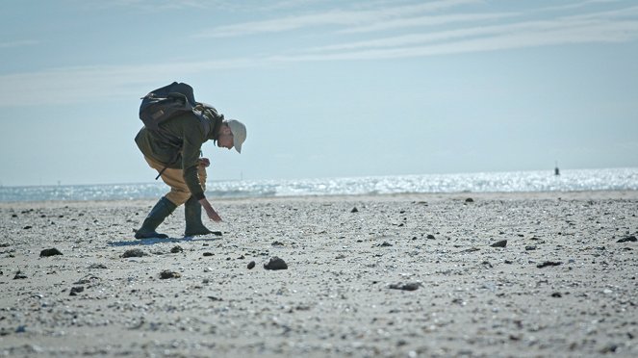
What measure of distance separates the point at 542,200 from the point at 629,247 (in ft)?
39.8

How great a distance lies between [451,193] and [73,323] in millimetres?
26289

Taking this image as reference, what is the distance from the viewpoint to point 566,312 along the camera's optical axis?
5.05 metres

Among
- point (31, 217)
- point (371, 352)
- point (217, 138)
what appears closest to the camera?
point (371, 352)

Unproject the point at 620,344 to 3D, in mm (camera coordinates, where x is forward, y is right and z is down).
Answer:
(4203, 1437, 787)

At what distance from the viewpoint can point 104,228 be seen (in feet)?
45.1

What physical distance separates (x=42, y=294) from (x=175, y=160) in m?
4.62

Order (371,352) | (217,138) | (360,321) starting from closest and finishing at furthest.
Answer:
1. (371,352)
2. (360,321)
3. (217,138)

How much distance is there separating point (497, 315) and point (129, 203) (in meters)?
23.8

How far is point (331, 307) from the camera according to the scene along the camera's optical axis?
5.38m

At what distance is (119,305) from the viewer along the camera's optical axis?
18.6ft

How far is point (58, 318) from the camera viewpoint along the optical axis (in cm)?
525

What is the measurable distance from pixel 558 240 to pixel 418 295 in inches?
172

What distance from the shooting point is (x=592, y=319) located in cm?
483

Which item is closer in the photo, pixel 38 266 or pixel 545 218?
pixel 38 266

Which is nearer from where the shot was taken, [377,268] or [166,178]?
[377,268]

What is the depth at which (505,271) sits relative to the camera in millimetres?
6875

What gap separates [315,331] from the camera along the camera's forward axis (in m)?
4.64

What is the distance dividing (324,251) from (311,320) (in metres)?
4.01

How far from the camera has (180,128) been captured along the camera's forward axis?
10609 mm

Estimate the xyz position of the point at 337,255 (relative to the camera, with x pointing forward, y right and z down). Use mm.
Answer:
(8445, 175, 733)

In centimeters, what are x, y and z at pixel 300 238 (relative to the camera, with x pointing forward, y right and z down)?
(1070, -22, 72)

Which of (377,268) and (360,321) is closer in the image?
(360,321)
